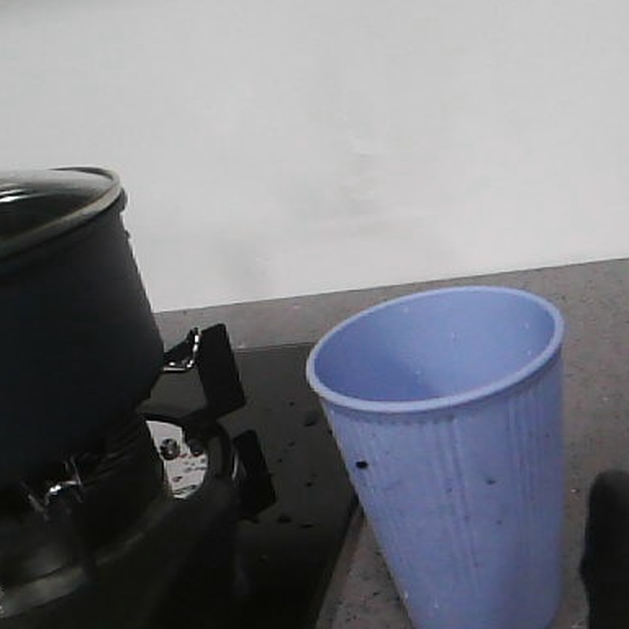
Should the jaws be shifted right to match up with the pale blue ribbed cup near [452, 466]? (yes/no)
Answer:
Yes.
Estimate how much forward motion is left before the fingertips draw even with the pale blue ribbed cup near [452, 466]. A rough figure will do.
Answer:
About 4 inches.
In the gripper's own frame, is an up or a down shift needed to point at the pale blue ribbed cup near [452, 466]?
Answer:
Down.
